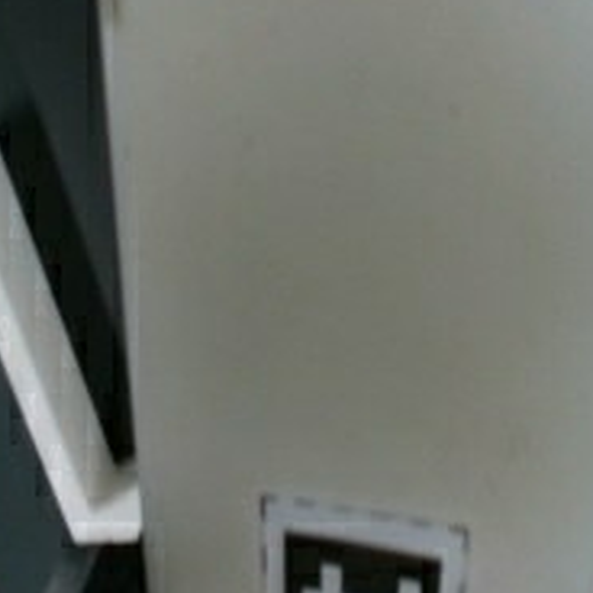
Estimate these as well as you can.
- Which of the point at <20, 33> and the point at <43, 504> is at the greater distance from the camera? Format: JSON
- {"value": "point at <43, 504>"}
- Give me the depth of the point at <43, 146>. Use cm. Format: JSON
- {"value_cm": 31.0}
- So which is further, the point at <14, 530> or the point at <24, 159>? Format: JSON
- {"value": "point at <14, 530>"}
- I'm wondering how far the point at <24, 159> is from the point at <78, 510>. Use cm. Format: JSON
- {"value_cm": 12.8}
- I want to know how far the point at <78, 510> is from the camera. Use cm. Format: JSON
- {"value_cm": 33.8}
- Find the distance between the point at <56, 165> and the camera. Use cm. Format: JSON
- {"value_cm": 31.2}
